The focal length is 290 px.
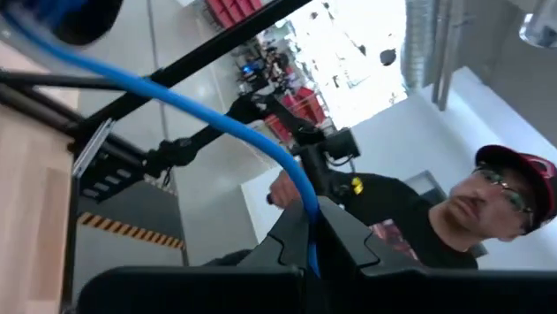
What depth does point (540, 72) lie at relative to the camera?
102.99 inches

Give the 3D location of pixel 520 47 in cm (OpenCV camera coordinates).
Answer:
(232.7, -105.3, 270.6)

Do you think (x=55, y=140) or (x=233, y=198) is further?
(x=233, y=198)

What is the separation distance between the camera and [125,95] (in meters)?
0.672

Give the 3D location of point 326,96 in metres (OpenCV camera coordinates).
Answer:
(0.858, -1.078, 5.139)

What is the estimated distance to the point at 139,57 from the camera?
3030mm

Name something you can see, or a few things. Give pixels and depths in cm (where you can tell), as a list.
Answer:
- loose cord (305,188)
- coil (71,11)
- person (437,228): 69.8 cm

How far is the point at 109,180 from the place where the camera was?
850 mm

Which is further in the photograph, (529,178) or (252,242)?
(252,242)

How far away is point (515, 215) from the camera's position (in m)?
0.624

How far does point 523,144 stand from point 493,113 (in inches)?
17.84

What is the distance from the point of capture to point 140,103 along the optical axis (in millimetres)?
686

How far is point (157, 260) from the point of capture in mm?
1885

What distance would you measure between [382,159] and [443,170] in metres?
0.676

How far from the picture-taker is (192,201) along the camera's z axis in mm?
2667

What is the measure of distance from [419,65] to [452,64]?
77.4 centimetres

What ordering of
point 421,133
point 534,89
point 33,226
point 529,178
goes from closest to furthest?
point 33,226 < point 529,178 < point 534,89 < point 421,133

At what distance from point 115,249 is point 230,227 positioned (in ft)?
5.056
